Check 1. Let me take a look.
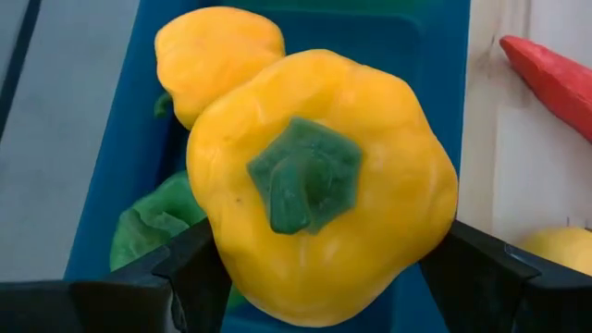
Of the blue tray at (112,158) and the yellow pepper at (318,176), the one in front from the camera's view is the yellow pepper.
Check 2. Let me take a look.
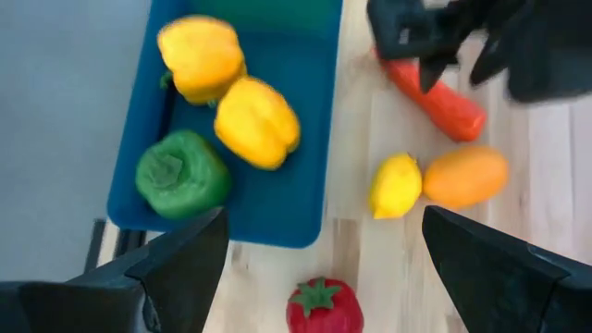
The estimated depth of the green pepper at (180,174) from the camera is 24.9 cm.
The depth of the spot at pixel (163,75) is 30.7 cm.
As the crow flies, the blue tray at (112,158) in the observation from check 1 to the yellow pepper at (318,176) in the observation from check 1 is 14.9 cm.
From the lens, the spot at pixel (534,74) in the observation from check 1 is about 19.4 cm away.
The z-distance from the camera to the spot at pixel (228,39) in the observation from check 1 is 15.8 cm.
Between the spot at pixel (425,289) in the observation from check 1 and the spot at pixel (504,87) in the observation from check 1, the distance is 15.1 cm.
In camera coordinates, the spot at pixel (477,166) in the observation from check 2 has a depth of 27.2 cm.
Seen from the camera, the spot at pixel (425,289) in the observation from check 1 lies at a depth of 15.3 cm.
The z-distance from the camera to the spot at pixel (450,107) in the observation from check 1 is 15.3 cm.
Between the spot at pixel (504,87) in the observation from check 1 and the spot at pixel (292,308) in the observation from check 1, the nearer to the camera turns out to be the spot at pixel (292,308) in the observation from check 1.
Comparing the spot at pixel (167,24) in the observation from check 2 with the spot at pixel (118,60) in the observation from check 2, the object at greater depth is the spot at pixel (118,60) in the observation from check 2.
